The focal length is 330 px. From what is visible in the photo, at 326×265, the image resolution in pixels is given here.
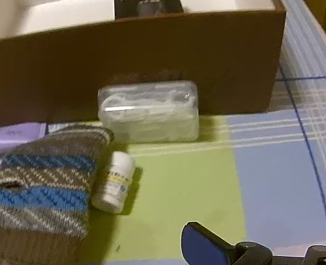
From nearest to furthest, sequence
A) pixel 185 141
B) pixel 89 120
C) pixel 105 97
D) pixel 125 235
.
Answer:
pixel 125 235, pixel 105 97, pixel 185 141, pixel 89 120

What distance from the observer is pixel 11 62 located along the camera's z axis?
26.5 centimetres

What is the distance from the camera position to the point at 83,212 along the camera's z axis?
232 mm

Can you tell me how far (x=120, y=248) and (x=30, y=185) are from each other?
0.09 metres

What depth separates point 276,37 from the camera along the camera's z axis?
0.25m

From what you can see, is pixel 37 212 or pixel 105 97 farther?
pixel 105 97

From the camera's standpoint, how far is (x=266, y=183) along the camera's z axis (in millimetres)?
282

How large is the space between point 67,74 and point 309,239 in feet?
0.82

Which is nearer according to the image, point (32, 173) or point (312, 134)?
point (32, 173)

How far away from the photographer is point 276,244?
0.25 meters

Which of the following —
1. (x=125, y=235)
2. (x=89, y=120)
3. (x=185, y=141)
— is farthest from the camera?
(x=89, y=120)

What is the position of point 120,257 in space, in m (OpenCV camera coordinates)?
(-0.032, 0.100, 0.254)

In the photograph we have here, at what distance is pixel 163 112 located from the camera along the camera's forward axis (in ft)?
0.94

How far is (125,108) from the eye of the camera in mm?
288

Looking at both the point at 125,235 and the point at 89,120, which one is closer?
the point at 125,235

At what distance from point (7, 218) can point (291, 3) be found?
0.44 m

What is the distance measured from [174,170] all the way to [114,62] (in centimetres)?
10.8

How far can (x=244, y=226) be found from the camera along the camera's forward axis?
0.856ft

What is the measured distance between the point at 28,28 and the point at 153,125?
0.28 metres

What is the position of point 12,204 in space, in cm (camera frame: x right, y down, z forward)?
(-11.3, 5.5, 23.1)

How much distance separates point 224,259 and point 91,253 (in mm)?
187

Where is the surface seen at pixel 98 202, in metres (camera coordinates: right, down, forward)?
(-0.052, 0.057, 0.263)

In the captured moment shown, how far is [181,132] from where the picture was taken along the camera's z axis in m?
0.30
